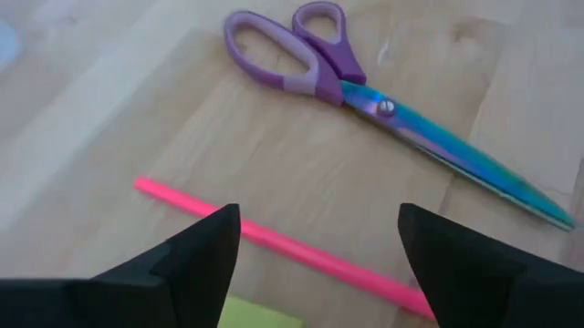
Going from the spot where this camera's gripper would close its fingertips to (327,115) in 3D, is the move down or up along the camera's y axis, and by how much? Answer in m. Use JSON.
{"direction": "up", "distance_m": 0.046}

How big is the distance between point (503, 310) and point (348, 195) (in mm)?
80

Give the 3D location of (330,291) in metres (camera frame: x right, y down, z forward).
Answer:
(0.015, 0.051, 0.120)

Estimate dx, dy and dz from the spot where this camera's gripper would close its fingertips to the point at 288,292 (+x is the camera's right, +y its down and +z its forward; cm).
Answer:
(-1.2, 3.3, 1.2)

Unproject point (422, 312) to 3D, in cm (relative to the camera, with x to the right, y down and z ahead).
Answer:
(4.9, 5.6, 11.2)

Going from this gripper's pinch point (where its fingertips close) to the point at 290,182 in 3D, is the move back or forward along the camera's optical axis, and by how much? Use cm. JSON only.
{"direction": "forward", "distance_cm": 3.3}

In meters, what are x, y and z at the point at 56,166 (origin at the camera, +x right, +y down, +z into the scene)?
(-0.132, 0.000, 0.162)

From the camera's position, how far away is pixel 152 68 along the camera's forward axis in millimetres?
186

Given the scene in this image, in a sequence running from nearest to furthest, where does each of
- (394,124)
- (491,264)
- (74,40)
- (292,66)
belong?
(491,264) < (394,124) < (292,66) < (74,40)

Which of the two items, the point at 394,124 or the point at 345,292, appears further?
the point at 394,124

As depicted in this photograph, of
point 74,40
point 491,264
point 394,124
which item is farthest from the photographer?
point 74,40

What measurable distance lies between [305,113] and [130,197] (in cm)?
9.9

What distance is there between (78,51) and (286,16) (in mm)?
145

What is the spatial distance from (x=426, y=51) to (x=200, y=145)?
0.137 metres

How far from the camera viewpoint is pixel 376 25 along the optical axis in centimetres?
18.0

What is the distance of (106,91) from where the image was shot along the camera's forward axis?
18.2cm

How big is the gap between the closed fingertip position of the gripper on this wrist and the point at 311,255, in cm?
2.3

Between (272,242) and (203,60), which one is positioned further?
(203,60)

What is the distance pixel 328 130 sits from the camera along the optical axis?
152mm

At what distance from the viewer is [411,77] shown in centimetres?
16.1

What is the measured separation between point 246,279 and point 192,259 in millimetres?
62

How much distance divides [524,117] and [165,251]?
0.167 metres

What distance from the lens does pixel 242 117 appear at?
0.162 metres

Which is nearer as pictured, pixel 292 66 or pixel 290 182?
pixel 290 182

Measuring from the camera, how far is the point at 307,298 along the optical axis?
0.120 meters

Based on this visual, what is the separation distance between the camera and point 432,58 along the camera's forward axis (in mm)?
165

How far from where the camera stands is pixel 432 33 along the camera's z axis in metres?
0.173
